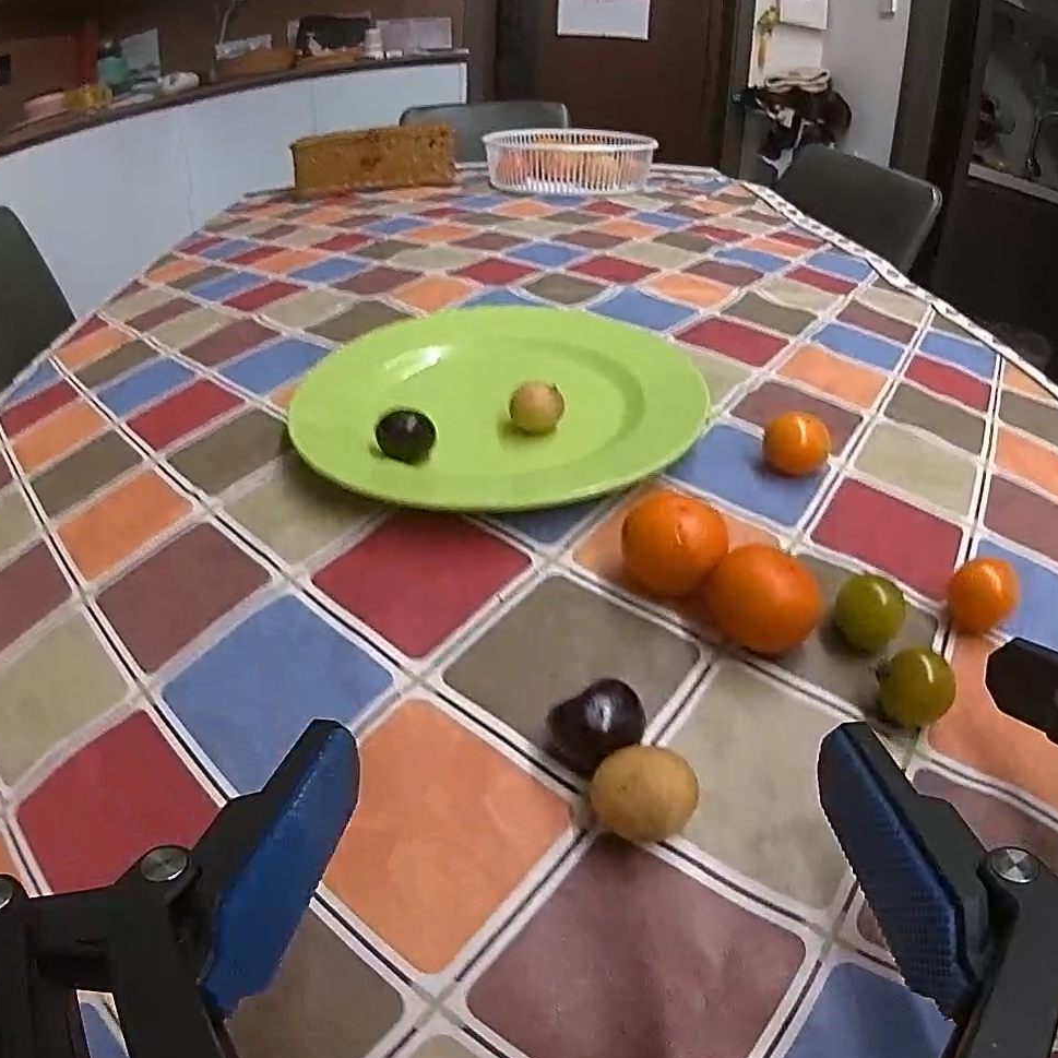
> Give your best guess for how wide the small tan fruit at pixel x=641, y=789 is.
2.9 centimeters
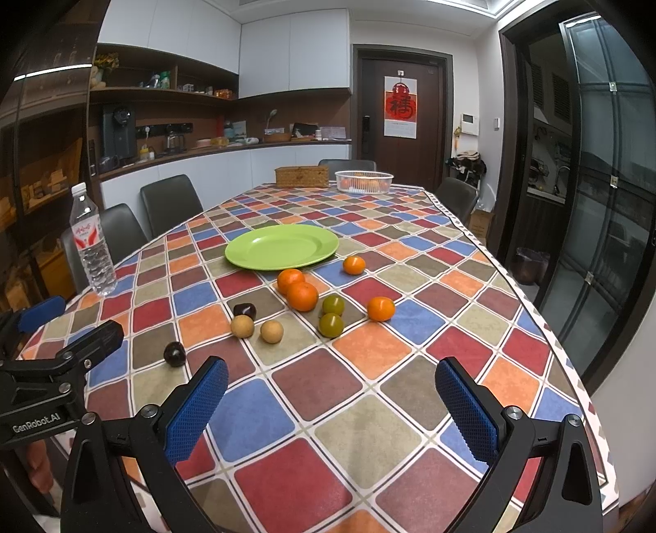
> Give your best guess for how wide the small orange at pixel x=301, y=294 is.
3.9 centimeters
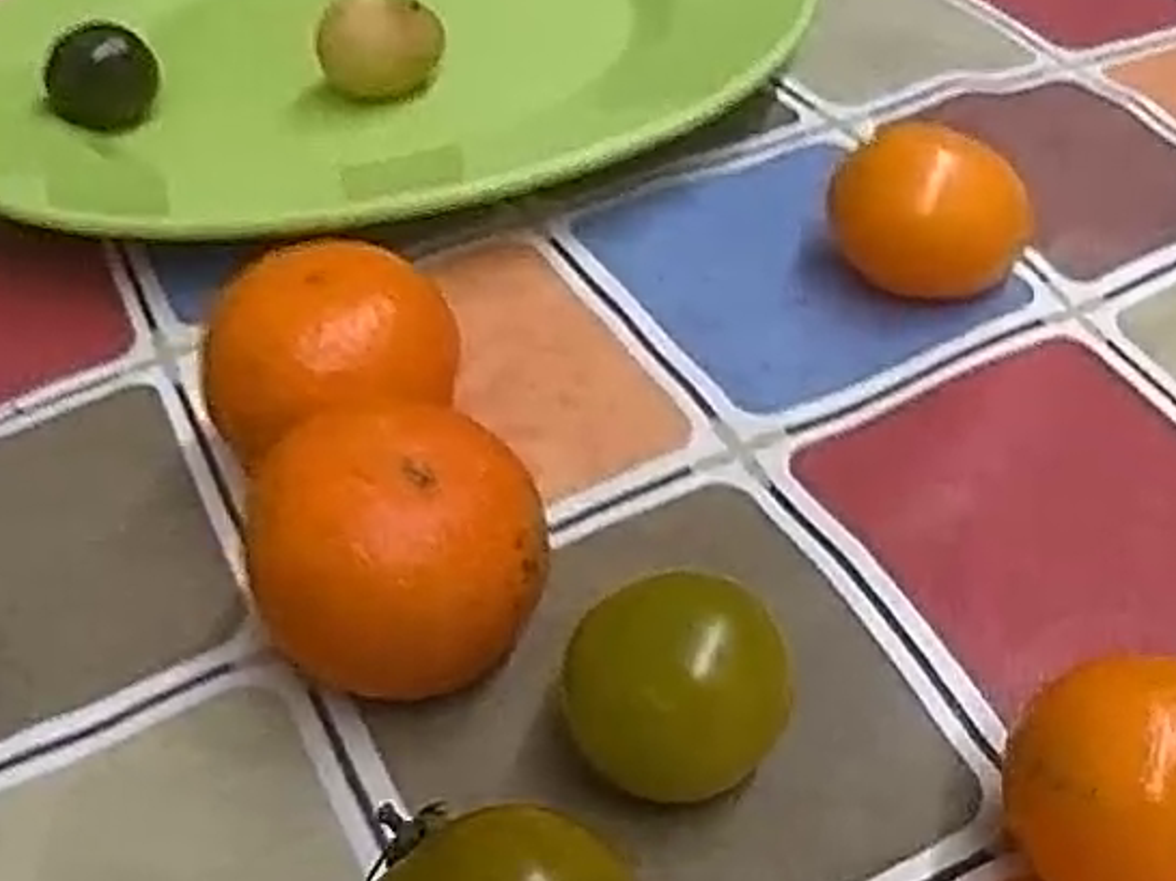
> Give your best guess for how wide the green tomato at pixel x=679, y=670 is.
2.7 centimeters
